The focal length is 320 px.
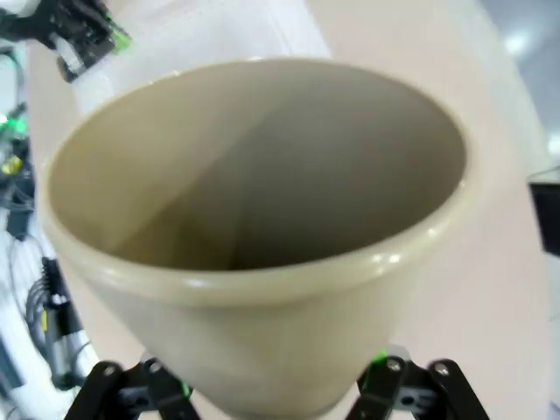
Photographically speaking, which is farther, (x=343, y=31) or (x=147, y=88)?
(x=343, y=31)

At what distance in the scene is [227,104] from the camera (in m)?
0.10

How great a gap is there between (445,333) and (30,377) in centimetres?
81.5

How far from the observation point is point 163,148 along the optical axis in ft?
0.32

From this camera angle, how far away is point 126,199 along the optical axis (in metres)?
0.09

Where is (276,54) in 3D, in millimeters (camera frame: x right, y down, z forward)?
(-5, -185, 320)

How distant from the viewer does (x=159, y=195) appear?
0.331 feet

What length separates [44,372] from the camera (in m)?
0.49

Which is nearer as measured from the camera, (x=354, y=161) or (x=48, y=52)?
(x=354, y=161)

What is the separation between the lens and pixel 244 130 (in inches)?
4.22

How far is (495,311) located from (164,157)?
1.330ft

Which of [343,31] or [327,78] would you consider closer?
[327,78]

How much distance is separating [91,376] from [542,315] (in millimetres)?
500

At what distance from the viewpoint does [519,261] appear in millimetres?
322

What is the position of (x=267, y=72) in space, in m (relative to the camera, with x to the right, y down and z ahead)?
(-0.005, -0.049, 0.096)

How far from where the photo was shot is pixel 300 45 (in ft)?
1.05

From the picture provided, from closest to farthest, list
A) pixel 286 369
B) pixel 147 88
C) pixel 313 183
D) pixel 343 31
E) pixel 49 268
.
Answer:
pixel 286 369
pixel 147 88
pixel 313 183
pixel 343 31
pixel 49 268

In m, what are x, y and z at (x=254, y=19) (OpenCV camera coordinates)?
(-0.032, -0.236, 0.319)

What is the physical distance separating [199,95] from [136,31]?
339mm

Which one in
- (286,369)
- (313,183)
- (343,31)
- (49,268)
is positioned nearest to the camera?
(286,369)

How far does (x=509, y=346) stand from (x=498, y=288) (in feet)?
0.31

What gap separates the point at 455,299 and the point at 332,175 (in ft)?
1.00

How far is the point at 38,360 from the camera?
1.601 feet
